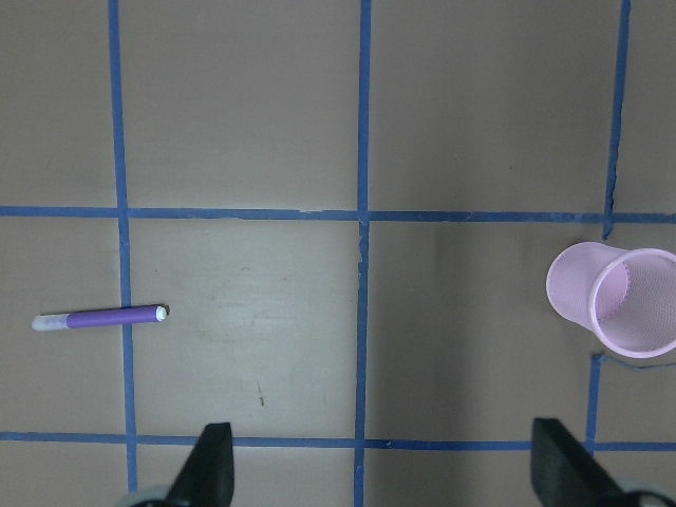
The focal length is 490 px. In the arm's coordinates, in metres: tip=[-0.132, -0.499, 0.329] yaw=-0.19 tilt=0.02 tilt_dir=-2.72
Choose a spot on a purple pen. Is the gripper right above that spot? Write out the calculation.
Purple pen: pixel (142, 314)
Going straight down, the gripper lands at: (358, 273)
Gap right in the image ~ -0.217 m
Gap up in the image ~ -0.039 m
Image right, in the arm's axes = (cos(yaw), sin(yaw)) = (cos(-0.19), sin(-0.19)) = (0.982, -0.189)
Image up, in the arm's axes = (-sin(yaw), cos(yaw)) = (0.189, 0.982)
Move = gap right * image right + gap up * image up = -0.217 * (0.982, -0.189) + (-0.039) * (0.189, 0.982) = (-0.220, 0.003) m
Goal = tip + move = (-0.132, -0.499) + (-0.220, 0.003) = (-0.352, -0.496) m
Length of the move = sqrt((-0.220)**2 + 0.003**2) = 0.220 m
Lined up (within 0.02 m)? 0.220 >= 0.02, so no
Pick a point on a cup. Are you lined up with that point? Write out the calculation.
Cup: pixel (614, 290)
Going straight down, the gripper lands at: (358, 273)
Gap right in the image ~ 0.256 m
Gap up in the image ~ -0.018 m
Image right, in the arm's axes = (cos(yaw), sin(yaw)) = (cos(-0.19), sin(-0.19)) = (0.982, -0.189)
Image up, in the arm's axes = (-sin(yaw), cos(yaw)) = (0.189, 0.982)
Move = gap right * image right + gap up * image up = 0.256 * (0.982, -0.189) + (-0.018) * (0.189, 0.982) = (0.248, -0.066) m
Goal = tip + move = (-0.132, -0.499) + (0.248, -0.066) = (0.116, -0.565) m
Length of the move = sqrt(0.248**2 + (-0.066)**2) = 0.257 m
Lined up (within 0.02 m)? 0.257 >= 0.02, so no
